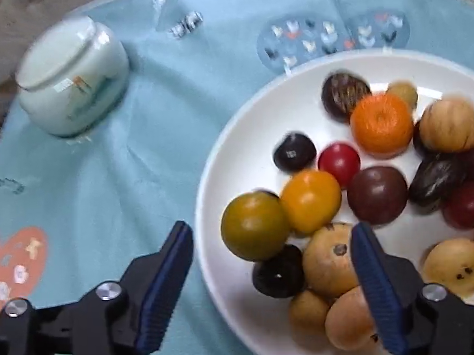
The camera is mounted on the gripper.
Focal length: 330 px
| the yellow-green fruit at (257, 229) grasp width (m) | 0.034 |
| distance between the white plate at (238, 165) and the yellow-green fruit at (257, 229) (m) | 0.089 |
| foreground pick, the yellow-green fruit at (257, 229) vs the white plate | yellow-green fruit |
